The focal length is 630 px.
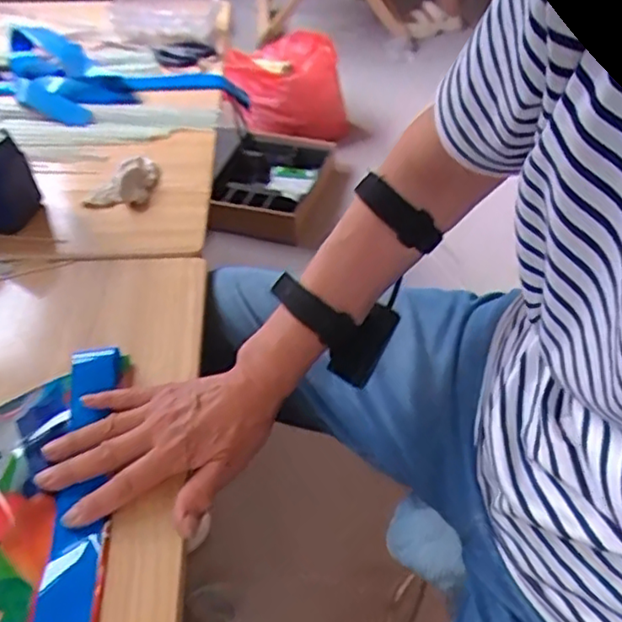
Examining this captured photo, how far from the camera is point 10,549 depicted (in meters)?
0.430

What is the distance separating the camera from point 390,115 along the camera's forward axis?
196.0cm

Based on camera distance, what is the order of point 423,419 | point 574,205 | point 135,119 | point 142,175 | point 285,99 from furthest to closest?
point 285,99, point 135,119, point 142,175, point 423,419, point 574,205

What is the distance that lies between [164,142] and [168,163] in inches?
1.86

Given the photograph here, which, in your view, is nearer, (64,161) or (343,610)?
(64,161)

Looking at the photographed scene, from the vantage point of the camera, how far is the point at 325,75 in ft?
5.276

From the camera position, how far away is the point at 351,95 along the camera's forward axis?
1914mm

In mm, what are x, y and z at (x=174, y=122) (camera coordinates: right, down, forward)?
(-185, -254, 852)

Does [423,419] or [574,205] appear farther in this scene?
[423,419]

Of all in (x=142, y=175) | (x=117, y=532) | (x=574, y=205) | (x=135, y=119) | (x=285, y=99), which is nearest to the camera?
(x=574, y=205)

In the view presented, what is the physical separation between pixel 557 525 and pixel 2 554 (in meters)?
0.359

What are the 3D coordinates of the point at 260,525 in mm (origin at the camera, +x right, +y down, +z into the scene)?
(-76, 318, 935)

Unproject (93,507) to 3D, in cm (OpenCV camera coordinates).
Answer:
(-15.5, 14.0, 44.8)

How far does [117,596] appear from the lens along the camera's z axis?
41.6 centimetres

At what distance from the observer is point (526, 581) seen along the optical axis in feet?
1.265

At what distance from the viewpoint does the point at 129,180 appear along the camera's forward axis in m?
0.710

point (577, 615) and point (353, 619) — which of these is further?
point (353, 619)

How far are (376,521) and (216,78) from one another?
0.719 metres

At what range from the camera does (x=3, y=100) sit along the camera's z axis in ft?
2.889

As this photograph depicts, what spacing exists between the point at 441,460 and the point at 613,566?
172mm

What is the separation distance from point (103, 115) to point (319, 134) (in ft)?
2.937

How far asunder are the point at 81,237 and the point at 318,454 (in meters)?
0.502

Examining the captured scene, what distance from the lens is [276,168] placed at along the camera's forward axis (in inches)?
62.87
